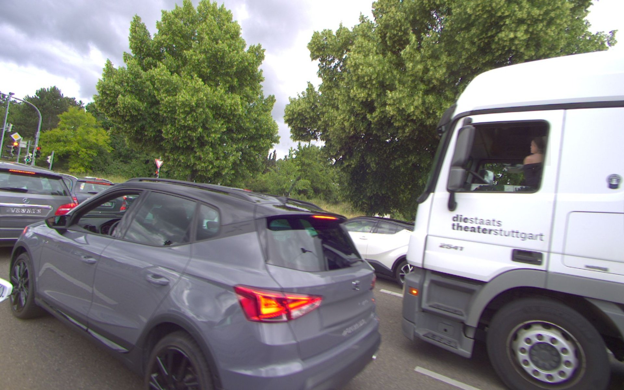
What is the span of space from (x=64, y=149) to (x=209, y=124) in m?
53.2

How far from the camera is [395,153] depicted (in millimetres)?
11483

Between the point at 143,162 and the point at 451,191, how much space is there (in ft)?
235

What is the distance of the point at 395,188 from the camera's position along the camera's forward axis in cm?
1258

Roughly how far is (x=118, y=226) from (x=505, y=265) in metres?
3.84

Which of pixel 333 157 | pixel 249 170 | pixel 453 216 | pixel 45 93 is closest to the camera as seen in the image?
pixel 453 216

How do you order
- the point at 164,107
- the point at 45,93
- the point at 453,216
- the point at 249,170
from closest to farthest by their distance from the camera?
the point at 453,216 → the point at 164,107 → the point at 249,170 → the point at 45,93

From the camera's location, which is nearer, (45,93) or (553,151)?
(553,151)

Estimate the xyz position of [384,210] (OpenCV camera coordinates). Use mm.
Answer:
(2949, 249, 13300)

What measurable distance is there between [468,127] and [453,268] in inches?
56.0

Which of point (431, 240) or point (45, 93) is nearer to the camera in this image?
point (431, 240)

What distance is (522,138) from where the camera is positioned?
5.01 m

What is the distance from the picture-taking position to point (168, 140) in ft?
54.0

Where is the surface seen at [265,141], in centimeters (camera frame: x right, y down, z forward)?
(-291, -365, 1945)

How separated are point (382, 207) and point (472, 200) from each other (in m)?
9.92

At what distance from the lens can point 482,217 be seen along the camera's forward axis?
3.31 meters

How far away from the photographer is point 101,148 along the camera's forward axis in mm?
61940

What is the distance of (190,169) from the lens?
56.7 feet

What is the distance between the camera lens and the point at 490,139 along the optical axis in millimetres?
4211

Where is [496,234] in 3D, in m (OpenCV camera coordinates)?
(1.84, 0.30, 3.22)

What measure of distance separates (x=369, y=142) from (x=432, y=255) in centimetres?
751

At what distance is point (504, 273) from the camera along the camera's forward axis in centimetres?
314

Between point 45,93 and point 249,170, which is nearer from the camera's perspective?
point 249,170
